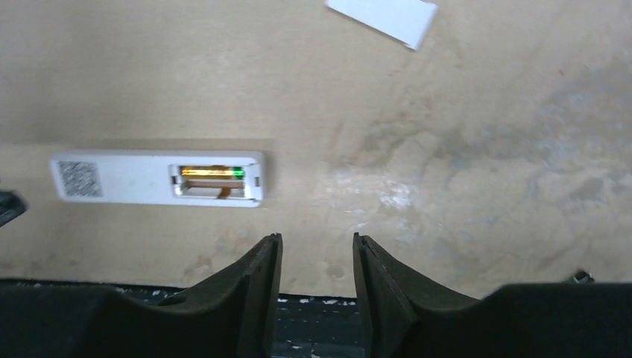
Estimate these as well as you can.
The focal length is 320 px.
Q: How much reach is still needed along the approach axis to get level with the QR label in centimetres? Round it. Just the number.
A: 8
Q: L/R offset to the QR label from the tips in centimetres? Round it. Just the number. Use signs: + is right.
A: -17
